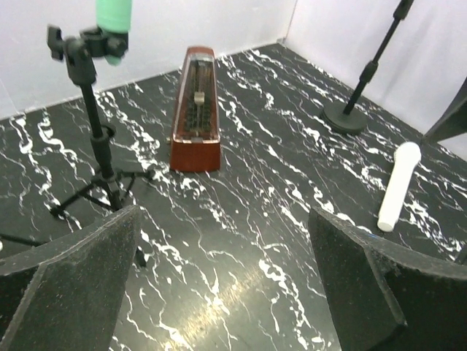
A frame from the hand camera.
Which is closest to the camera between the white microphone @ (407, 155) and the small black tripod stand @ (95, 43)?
The small black tripod stand
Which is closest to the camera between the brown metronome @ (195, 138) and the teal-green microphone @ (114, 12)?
The teal-green microphone
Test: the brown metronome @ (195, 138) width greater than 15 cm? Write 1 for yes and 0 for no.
0
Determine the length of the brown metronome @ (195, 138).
20.7 cm
